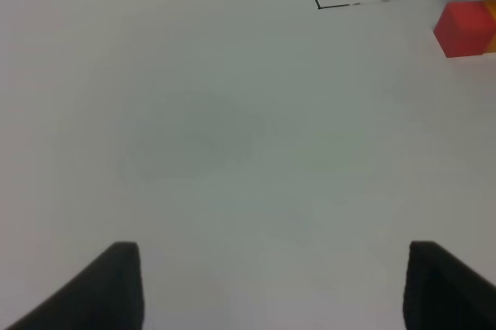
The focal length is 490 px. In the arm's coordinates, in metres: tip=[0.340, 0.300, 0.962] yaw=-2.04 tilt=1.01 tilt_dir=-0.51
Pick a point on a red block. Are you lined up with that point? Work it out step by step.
Red block: at (465, 32)
Going straight down, the gripper lands: below the picture
Offset right in the picture ~ 0.199 m
Offset up in the picture ~ 0.305 m
Picture right, in the arm's axes = (cos(yaw), sin(yaw)) = (cos(-2.04), sin(-2.04)) = (-0.452, -0.892)
Picture up, in the arm's axes = (-sin(yaw), cos(yaw)) = (0.892, -0.452)
Move = offset right * picture right + offset up * picture up = 0.199 * (-0.452, -0.892) + 0.305 * (0.892, -0.452) = (0.182, -0.315) m
New position = tip + move = (0.340, 0.300) + (0.182, -0.315) = (0.522, -0.015) m
Length of the move = sqrt(0.182**2 + (-0.315)**2) = 0.364 m
Lined up (within 0.02 m)? 0.364 >= 0.02, so no
